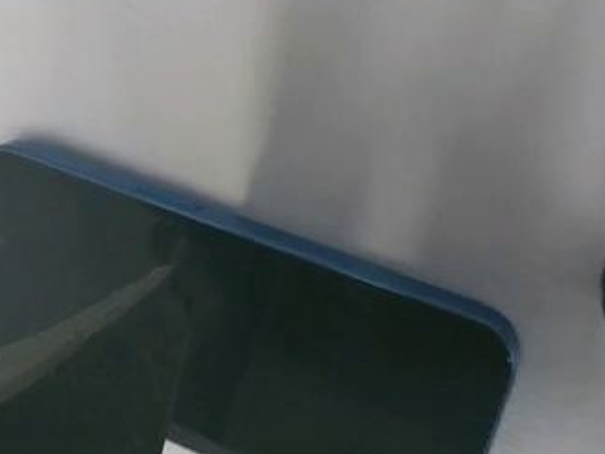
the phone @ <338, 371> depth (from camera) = 0.18 meters
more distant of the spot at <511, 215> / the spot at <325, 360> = the spot at <325, 360>
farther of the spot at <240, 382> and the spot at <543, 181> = the spot at <240, 382>
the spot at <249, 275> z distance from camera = 0.18 meters
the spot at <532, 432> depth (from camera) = 0.16 meters
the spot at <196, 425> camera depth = 0.20 meters
